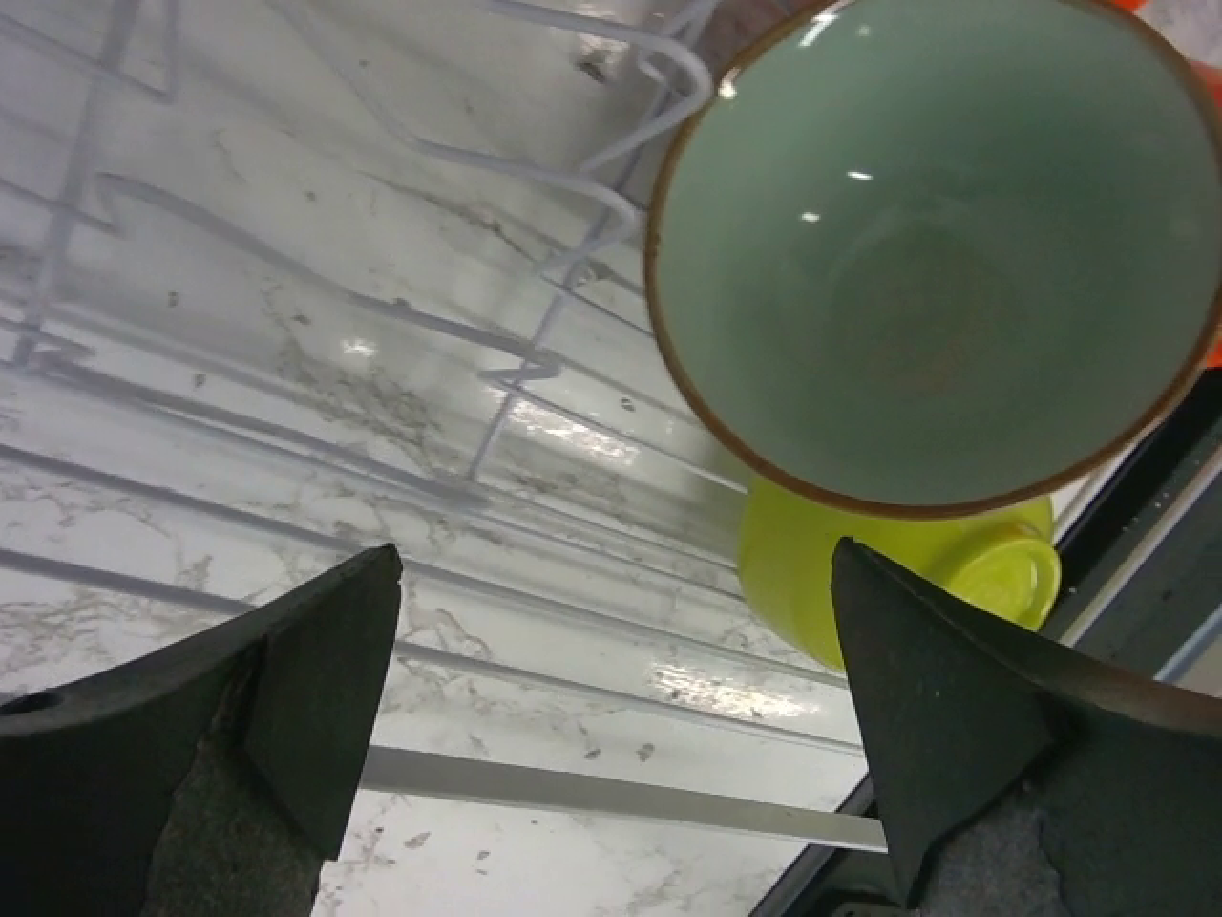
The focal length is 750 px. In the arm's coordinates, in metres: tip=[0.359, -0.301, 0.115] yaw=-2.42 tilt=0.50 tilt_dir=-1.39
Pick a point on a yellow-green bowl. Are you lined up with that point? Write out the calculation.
Yellow-green bowl: at (995, 558)
Spot straight below the gripper: (529, 385)
Offset right in the image ~ 0.119 m
Offset up in the image ~ -0.037 m
Image right, in the arm's axes = (cos(yaw), sin(yaw)) = (cos(-2.42), sin(-2.42)) = (-0.751, -0.661)
Image up, in the arm's axes = (-sin(yaw), cos(yaw)) = (0.661, -0.751)
Move = offset right * image right + offset up * image up = 0.119 * (-0.751, -0.661) + (-0.037) * (0.661, -0.751) = (-0.114, -0.051) m
Goal = tip + move = (0.359, -0.301) + (-0.114, -0.051) = (0.245, -0.352) m
Length of the move = sqrt((-0.114)**2 + (-0.051)**2) = 0.125 m
Lined up (within 0.02 m)? 0.125 >= 0.02, so no
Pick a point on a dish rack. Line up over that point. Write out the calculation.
Dish rack: at (249, 396)
Spot straight below the gripper: (529, 385)
Offset right in the image ~ -0.082 m
Offset up in the image ~ 0.007 m
Image right, in the arm's axes = (cos(yaw), sin(yaw)) = (cos(-2.42), sin(-2.42)) = (-0.751, -0.661)
Image up, in the arm's axes = (-sin(yaw), cos(yaw)) = (0.661, -0.751)
Move = offset right * image right + offset up * image up = -0.082 * (-0.751, -0.661) + 0.007 * (0.661, -0.751) = (0.066, 0.049) m
Goal = tip + move = (0.359, -0.301) + (0.066, 0.049) = (0.425, -0.252) m
Length of the move = sqrt(0.066**2 + 0.049**2) = 0.082 m
Lined up to begin with (within 0.02 m)? 0.082 >= 0.02, so no
